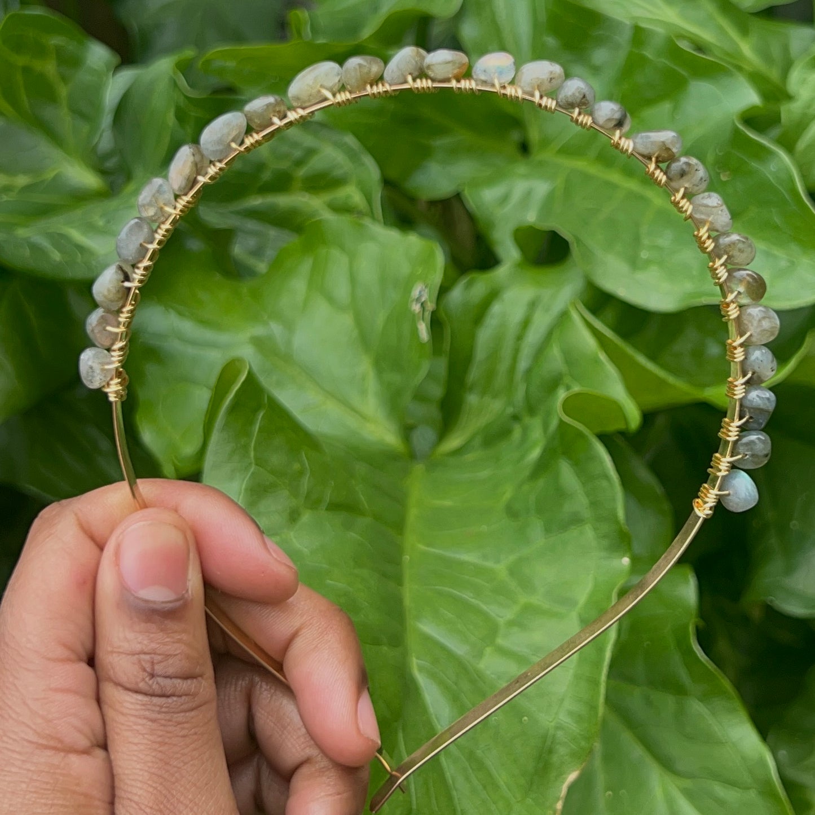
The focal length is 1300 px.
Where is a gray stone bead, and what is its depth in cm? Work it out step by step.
Pixel: (315, 83)
Edges: (289, 100), (340, 67)
Apparent size = √((340 - 289)² + (100 - 67)²) = 61 px
Real size ≈ 1.2 cm
Depth = focal length × real size / apparent size = 1300 × 1.2 / 61 = 25.6 cm
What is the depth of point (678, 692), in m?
0.28
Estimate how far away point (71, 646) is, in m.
0.23
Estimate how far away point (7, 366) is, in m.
0.29
